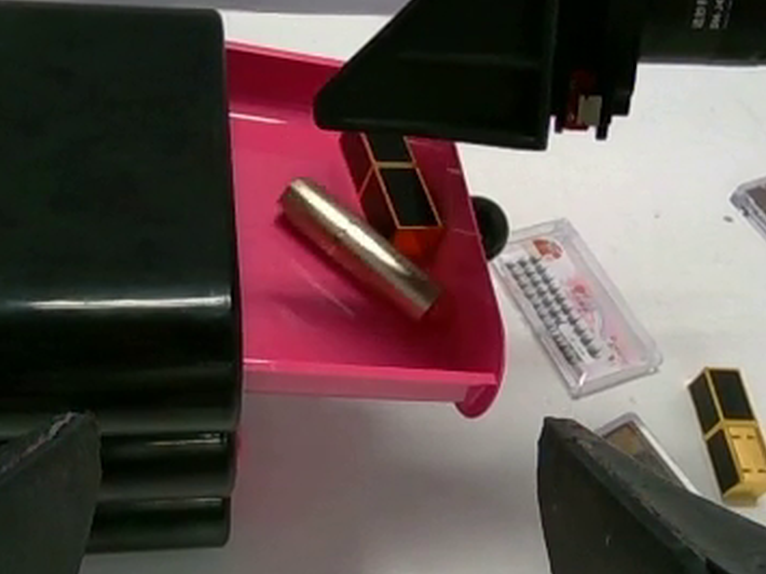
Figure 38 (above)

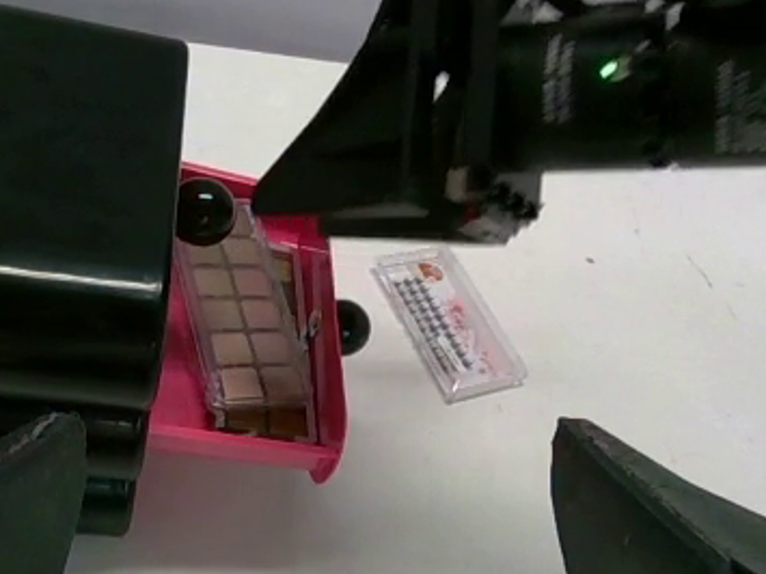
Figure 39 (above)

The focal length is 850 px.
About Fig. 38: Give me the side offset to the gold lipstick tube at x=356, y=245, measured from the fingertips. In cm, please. Probably 0.9 cm right.
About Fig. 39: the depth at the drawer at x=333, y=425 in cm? It's roughly 39.6 cm from the lens.
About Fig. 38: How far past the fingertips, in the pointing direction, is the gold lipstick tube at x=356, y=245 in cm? Around 17.0 cm to go.
